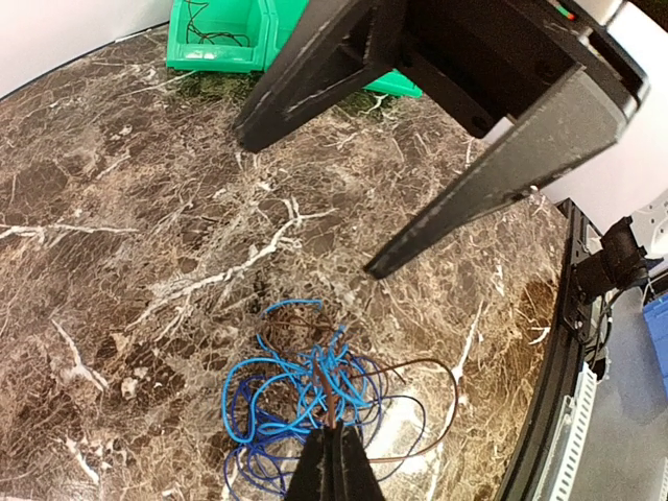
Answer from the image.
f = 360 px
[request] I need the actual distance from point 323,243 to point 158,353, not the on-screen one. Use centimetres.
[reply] Approximately 17.9 cm.
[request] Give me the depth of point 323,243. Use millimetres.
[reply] Approximately 341 mm.
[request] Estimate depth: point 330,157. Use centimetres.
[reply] Approximately 40.0 cm.
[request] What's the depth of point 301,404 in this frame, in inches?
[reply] Approximately 10.3 in.
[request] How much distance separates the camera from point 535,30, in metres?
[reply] Approximately 0.070 m.
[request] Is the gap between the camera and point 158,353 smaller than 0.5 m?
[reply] Yes.
